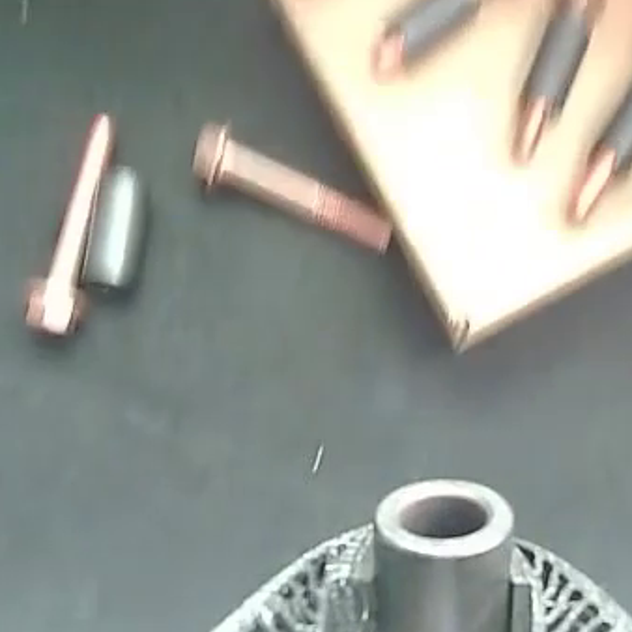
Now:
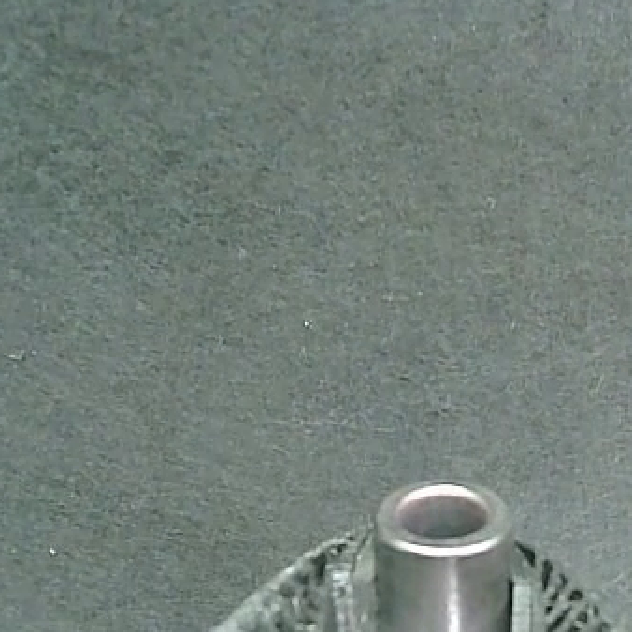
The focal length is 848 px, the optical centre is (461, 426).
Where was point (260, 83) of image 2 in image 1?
hidden
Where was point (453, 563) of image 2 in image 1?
moved
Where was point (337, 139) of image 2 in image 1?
out of view
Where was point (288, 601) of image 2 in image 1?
on the gripper
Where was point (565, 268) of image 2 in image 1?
out of view
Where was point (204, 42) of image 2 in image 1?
hidden
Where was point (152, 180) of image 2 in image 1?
out of view
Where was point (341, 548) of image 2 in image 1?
on the gripper
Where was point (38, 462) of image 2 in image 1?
out of view
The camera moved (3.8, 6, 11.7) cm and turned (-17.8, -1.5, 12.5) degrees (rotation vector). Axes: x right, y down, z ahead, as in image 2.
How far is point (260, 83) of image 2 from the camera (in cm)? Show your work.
In image 1: hidden, so can't triangulate
Estimated depth ≈ 21.1 cm
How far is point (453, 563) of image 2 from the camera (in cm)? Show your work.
In image 1: it moved, so can't triangulate
Estimated depth ≈ 11.5 cm
